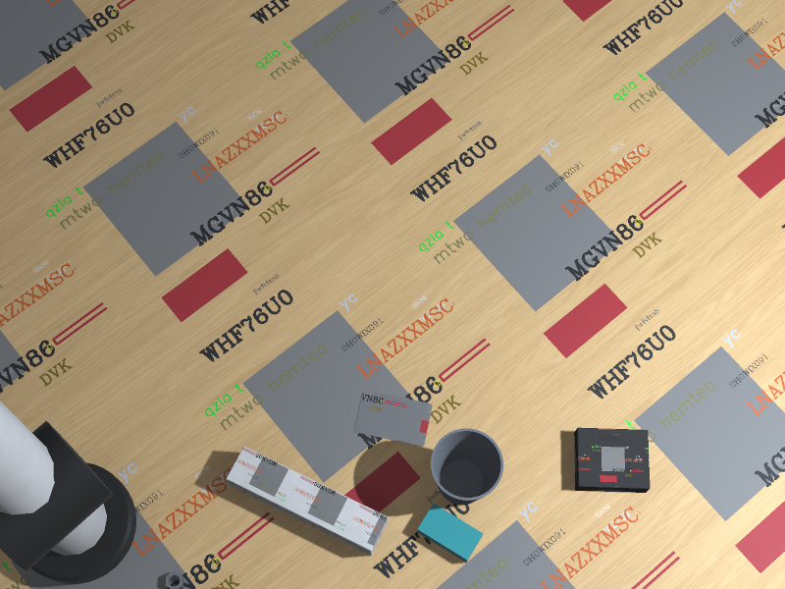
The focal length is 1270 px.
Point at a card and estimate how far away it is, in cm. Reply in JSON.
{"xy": [393, 417], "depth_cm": 154.3}
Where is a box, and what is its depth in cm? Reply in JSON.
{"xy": [307, 500], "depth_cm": 147.0}
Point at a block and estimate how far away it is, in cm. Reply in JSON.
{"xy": [449, 532], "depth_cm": 147.7}
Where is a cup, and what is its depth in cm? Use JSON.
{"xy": [466, 465], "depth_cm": 152.1}
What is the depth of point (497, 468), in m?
1.439
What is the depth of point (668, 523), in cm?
150.5
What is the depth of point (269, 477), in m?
1.479
